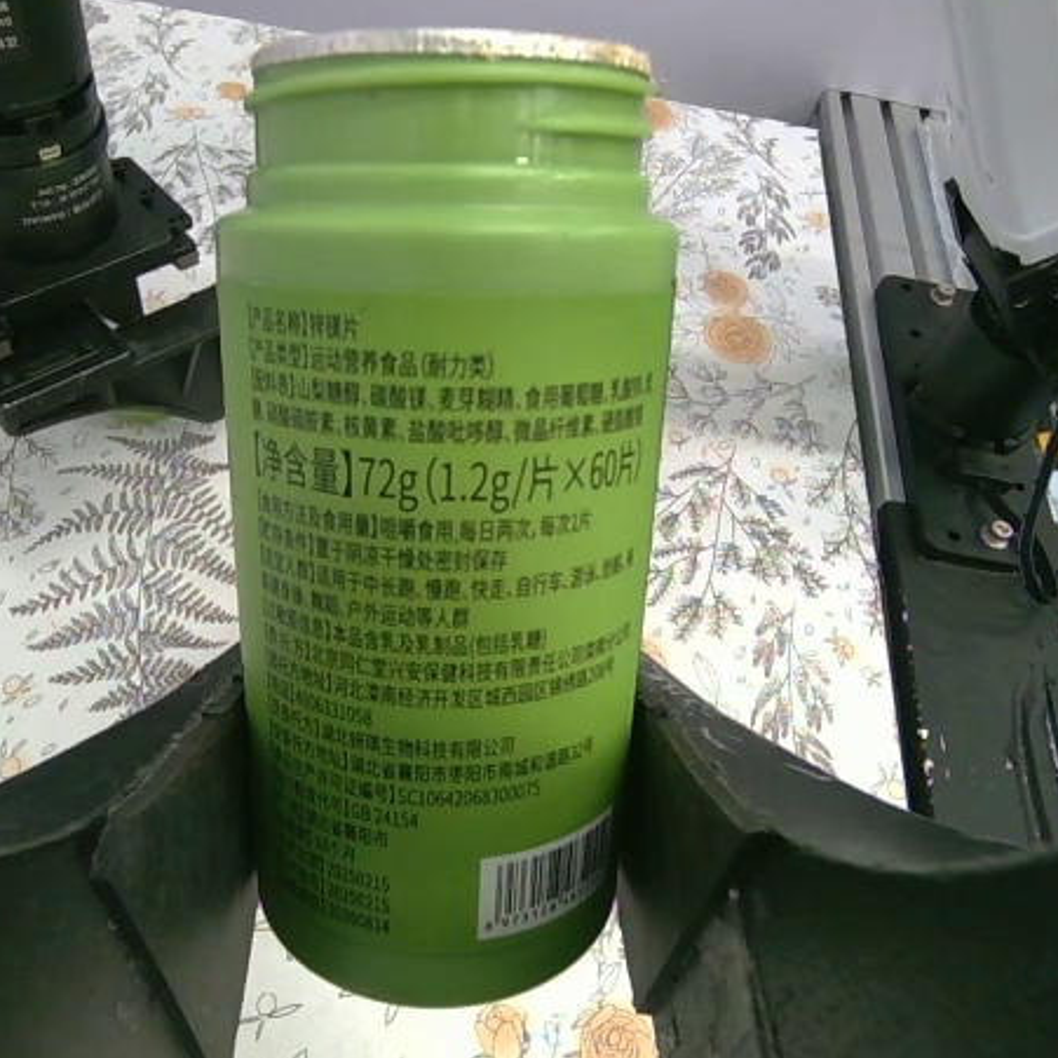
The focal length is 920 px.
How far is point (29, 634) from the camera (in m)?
0.368
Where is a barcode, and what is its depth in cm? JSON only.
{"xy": [531, 885], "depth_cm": 10.3}
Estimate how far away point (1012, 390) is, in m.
0.435
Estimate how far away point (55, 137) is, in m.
0.286
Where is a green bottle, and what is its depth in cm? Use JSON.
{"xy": [449, 261], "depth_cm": 7.8}
